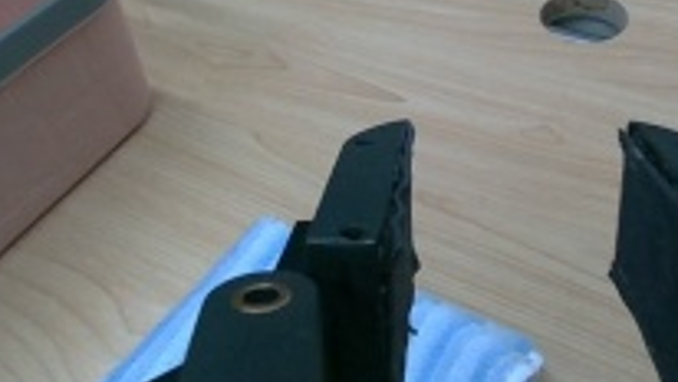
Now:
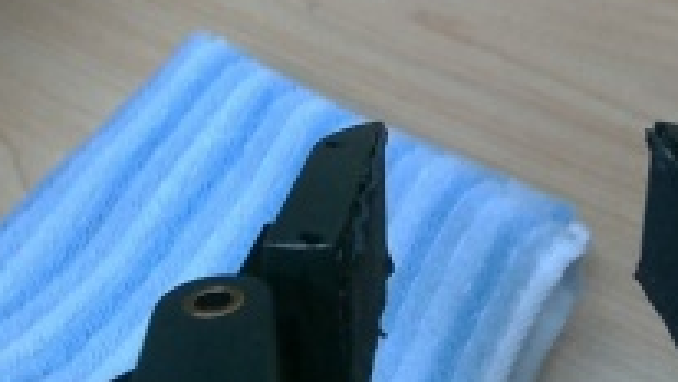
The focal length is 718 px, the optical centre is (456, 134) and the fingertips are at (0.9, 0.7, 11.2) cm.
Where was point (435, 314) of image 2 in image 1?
out of view
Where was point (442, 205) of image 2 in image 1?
[441, 341]
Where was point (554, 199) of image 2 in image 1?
[518, 334]
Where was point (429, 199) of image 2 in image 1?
[432, 336]
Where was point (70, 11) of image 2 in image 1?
[153, 191]
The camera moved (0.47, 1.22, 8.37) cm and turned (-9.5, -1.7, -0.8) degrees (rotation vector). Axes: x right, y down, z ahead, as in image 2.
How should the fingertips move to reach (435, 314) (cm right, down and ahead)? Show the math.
Same point in image 1: out of view, so can't triangulate
Depth: about 14.9 cm
Right of the camera = (x - centre x) * depth / focal length = (435 - 456) * 14.9 / 718 = -0.4 cm
Down from the camera = (y - centre y) * depth / focal length = (314 - 134) * 14.9 / 718 = 3.7 cm
From the fingertips = (right, down, depth) - fingertips = (-0.4, 3.7, 14.9) - (0.9, 0.7, 11.2) = (-1.3, 3.0, 3.7) cm
If I closed now, would that point be between the fingertips? no
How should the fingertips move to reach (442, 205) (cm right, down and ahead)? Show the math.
Same point in image 1: (441, 341)
Lens distortion: small
With the camera's turn undone = (441, 341) rotated by (9.5, 1.7, 0.8) degrees = (461, 217)
Shift in x = 461 - 442 = 19 px
Pixels from centre = 461 - 456 = 5 px
Depth = (focal length * move right - pixels from centre * move ahead) / shift = (718 * 0.47 - 5 * 8.37) / 19 = (337.46 - 41.85) / 19 = 295.61 / 19 = 15.6 cm
Right of the camera = (x - centre x) * depth / focal length = (442 - 456) * 15.6 / 718 = -0.3 cm
Down from the camera = (y - centre y) * depth / focal length = (205 - 134) * 15.6 / 718 = 1.5 cm
From the fingertips = (right, down, depth) - fingertips = (-0.3, 1.5, 15.6) - (0.9, 0.7, 11.2) = (-1.2, 0.8, 4.4) cm
If I closed now, would that point be between the fingertips? no
